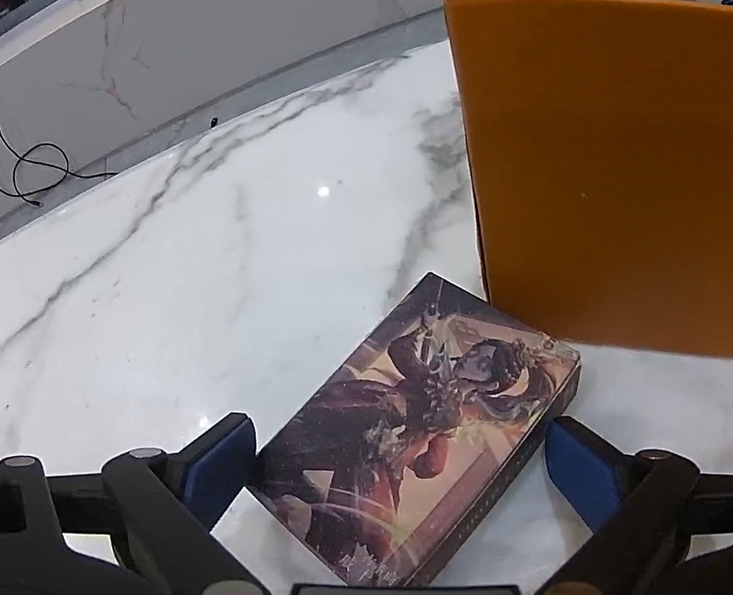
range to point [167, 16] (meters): 0.96
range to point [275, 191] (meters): 0.26
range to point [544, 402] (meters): 0.15
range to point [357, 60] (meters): 1.09
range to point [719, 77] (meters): 0.09
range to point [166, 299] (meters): 0.24
